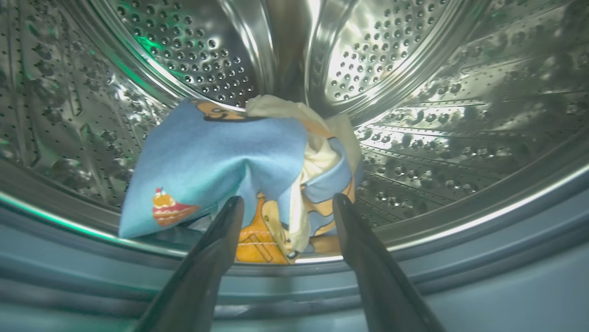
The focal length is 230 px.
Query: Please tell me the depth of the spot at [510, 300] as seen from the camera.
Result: 4.0 in
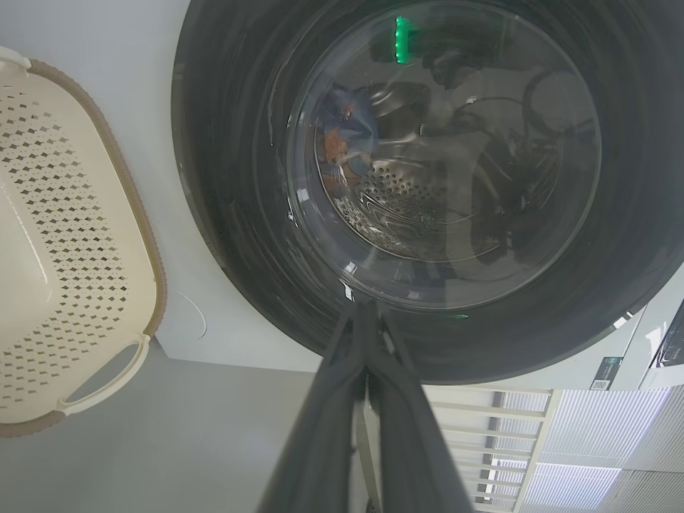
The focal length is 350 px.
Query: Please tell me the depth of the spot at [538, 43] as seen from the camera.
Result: 10.1 in
